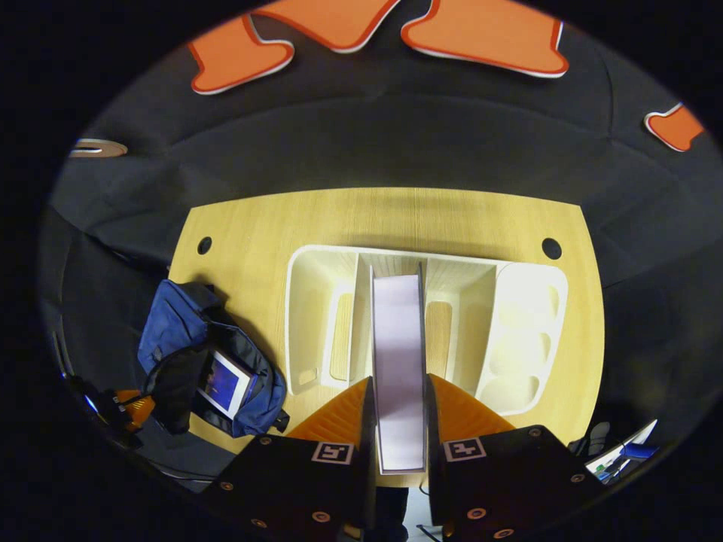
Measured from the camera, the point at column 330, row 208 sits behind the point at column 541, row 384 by 29 cm.
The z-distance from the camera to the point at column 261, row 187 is 48 cm.
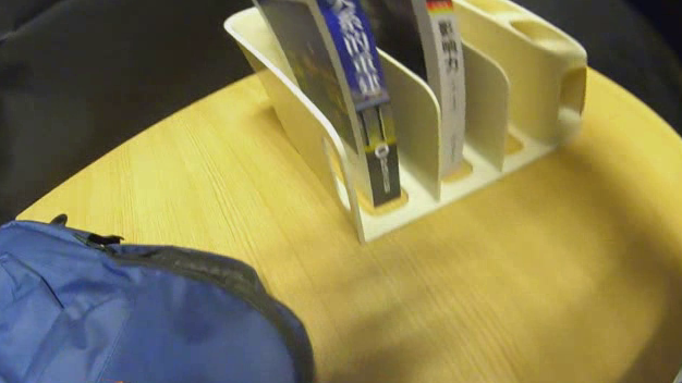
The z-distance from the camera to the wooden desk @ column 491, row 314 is 27 cm.
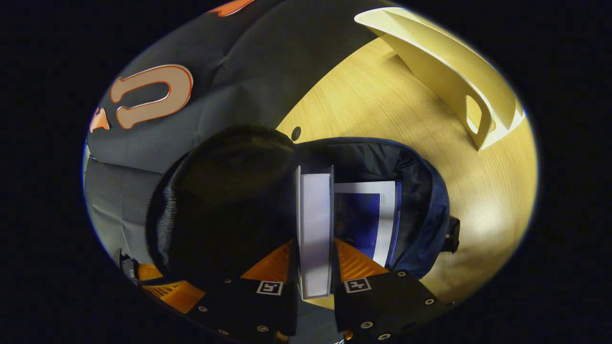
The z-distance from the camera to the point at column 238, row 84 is 33 cm.
